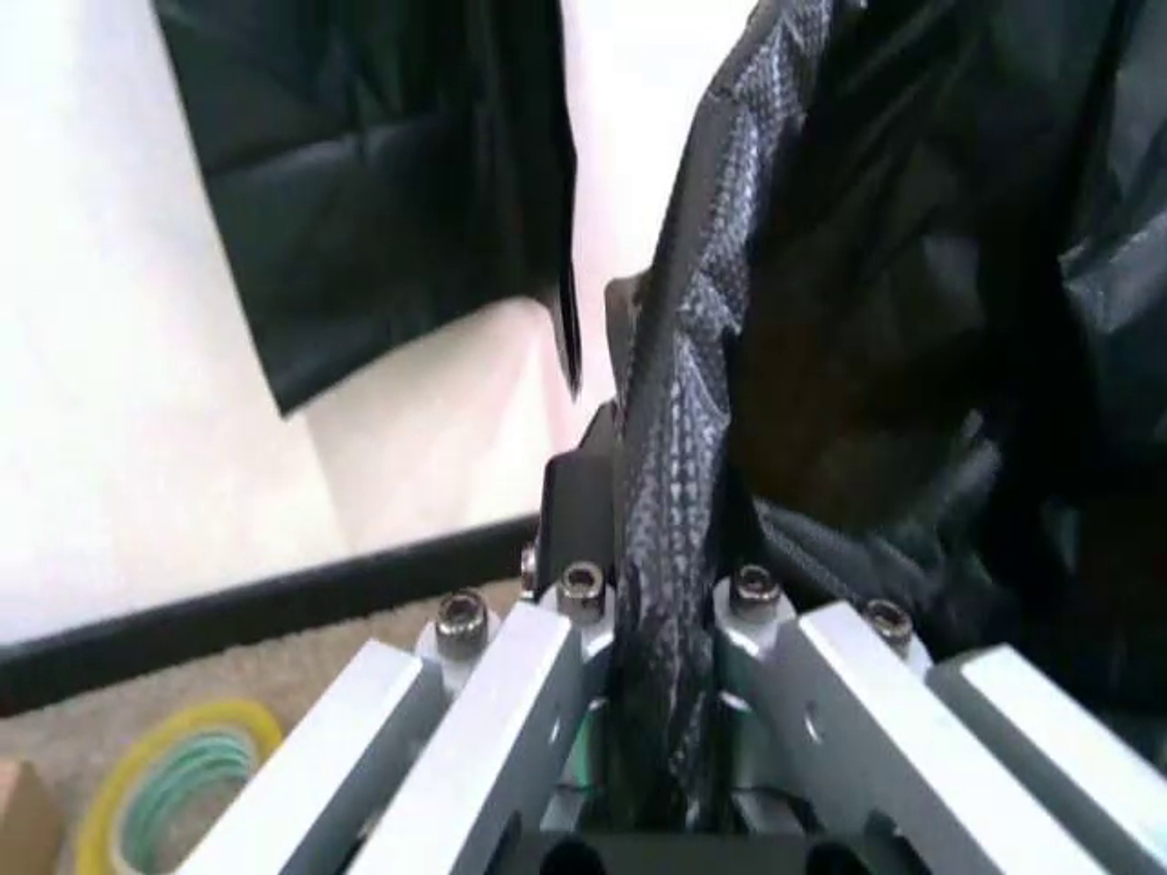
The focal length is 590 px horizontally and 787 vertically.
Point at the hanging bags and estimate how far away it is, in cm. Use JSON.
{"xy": [363, 166], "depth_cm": 37.7}
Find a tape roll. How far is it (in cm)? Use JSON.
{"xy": [174, 782], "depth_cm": 42.8}
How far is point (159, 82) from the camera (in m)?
0.34
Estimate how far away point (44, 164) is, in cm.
33.4
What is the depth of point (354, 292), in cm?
39.4
